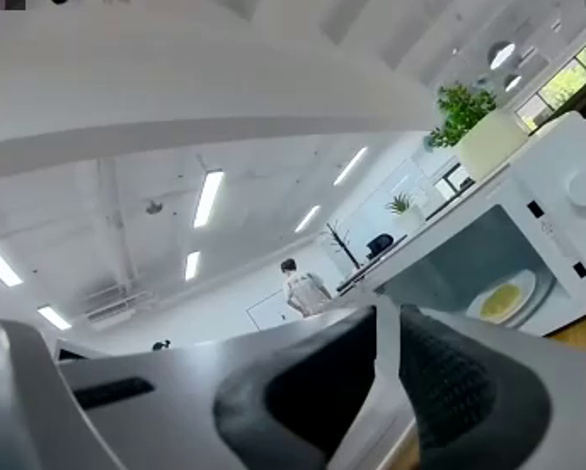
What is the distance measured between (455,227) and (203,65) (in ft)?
6.266

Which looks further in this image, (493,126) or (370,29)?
(370,29)

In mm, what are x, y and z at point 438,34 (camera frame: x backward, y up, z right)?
(-2810, 3172, 2093)

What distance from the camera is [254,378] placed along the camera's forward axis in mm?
69

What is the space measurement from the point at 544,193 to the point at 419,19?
4.146 metres

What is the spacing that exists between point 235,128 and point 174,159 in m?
2.209

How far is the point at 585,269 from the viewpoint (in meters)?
0.181

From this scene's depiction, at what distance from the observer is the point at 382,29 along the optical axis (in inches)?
105.29

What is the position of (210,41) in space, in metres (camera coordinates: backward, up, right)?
(-1.737, 1.421, -0.752)

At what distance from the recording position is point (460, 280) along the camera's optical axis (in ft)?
1.791

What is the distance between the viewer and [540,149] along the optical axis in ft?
0.545

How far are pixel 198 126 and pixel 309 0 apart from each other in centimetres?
205.1

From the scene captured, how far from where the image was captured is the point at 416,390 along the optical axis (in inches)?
3.50

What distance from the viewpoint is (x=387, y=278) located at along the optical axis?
0.410 meters

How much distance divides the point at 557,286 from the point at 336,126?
7.331 ft

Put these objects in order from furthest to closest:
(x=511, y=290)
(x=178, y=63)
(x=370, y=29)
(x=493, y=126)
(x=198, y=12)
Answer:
(x=370, y=29), (x=198, y=12), (x=178, y=63), (x=511, y=290), (x=493, y=126)

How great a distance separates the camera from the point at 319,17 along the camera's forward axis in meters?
2.341

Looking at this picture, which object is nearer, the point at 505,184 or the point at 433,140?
the point at 505,184

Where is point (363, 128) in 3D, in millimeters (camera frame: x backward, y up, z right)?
(-2497, 1121, 702)

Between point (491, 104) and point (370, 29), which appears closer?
point (491, 104)

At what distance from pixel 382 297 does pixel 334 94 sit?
233.6cm

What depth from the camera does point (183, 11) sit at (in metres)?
1.736

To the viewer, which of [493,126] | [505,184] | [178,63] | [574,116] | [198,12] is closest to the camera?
[574,116]
